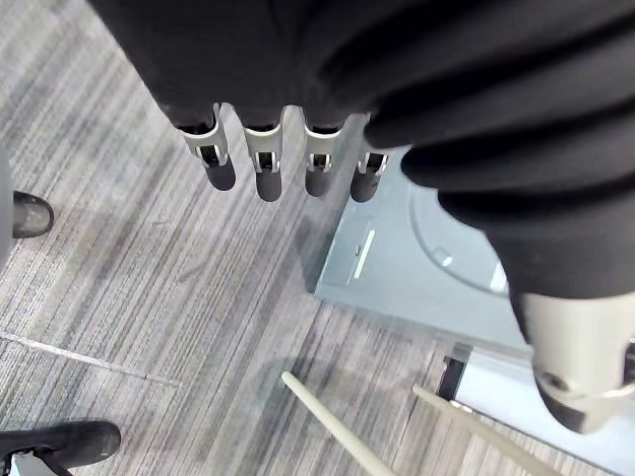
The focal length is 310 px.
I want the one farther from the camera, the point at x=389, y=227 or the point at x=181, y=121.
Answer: The point at x=389, y=227.
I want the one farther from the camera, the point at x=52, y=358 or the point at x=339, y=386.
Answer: The point at x=339, y=386.
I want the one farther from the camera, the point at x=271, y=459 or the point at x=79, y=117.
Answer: The point at x=271, y=459.
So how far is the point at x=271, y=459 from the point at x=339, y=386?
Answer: Roughly 8 inches.
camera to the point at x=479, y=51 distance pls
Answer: Roughly 2 inches.
